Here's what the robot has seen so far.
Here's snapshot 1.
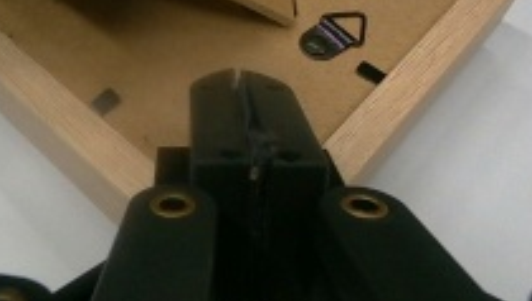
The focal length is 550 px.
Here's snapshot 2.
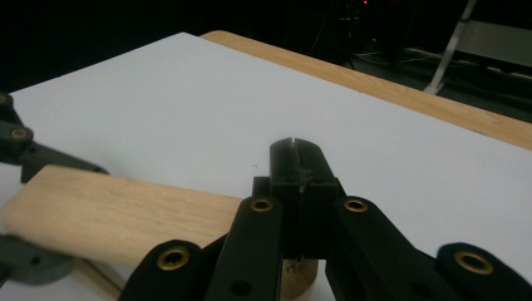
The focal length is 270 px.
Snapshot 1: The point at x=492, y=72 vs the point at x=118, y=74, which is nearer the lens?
the point at x=118, y=74

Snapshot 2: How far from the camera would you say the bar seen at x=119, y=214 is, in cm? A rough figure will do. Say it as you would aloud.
ten centimetres

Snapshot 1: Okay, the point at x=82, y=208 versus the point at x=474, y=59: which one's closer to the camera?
the point at x=82, y=208

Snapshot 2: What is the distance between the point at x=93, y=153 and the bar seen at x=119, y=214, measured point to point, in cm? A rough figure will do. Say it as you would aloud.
twenty-four centimetres

